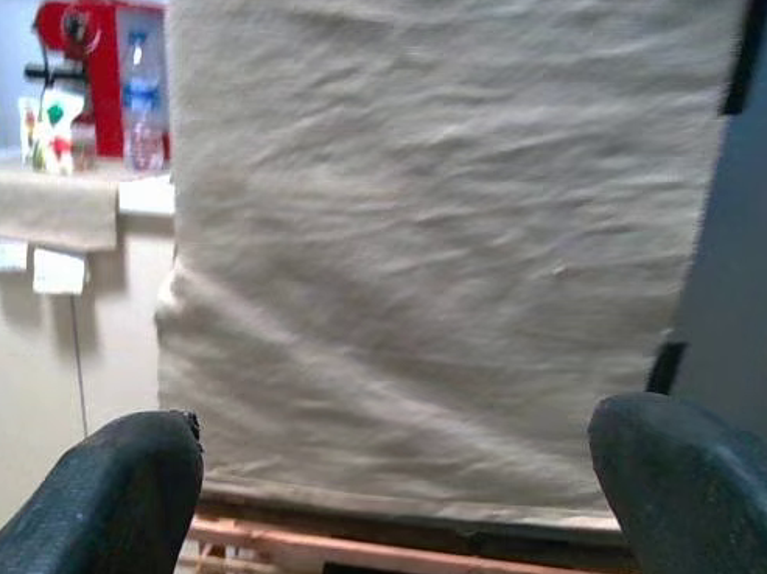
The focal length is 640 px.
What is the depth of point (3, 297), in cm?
94.1
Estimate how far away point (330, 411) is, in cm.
41.6
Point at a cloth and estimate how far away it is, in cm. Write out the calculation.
Pixel: (442, 181)
Opposite edges: (178, 239), (690, 256)
Size in the image = √((690 − 178)² + (256 − 239)²) = 512 px
True size ≈ 29.9 cm
Distance = focal length × true size ÷ size in the image = 640 × 29.9 ÷ 512 = 37.4 cm
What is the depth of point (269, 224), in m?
0.38
